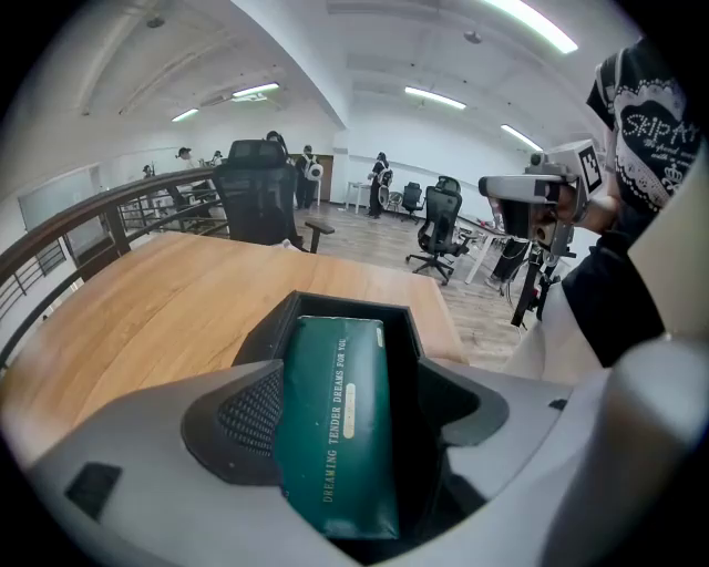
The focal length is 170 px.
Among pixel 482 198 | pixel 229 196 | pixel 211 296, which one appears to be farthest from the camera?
pixel 482 198

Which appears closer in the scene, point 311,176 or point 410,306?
point 410,306

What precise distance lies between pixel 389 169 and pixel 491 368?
13.178 feet

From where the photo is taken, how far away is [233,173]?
72.7 cm

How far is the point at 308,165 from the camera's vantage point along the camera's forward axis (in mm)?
3155

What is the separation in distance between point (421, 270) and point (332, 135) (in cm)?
430.4

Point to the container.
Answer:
(331, 301)

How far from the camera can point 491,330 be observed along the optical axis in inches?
54.21

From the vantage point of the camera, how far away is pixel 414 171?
394.3cm

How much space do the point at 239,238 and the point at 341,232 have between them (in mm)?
2224

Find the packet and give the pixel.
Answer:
[339,421]

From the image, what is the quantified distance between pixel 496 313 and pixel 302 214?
13.153 feet

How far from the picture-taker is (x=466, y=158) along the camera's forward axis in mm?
3472

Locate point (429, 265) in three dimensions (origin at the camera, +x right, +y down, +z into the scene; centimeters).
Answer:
(100.6, -22.0, 210.3)

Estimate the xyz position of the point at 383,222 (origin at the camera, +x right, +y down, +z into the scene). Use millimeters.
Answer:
(740, -1464, 3917)

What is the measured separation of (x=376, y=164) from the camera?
3.38 m

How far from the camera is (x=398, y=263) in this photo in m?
2.31

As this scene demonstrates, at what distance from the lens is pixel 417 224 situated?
14.101 ft

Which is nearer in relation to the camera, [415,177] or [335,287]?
[335,287]
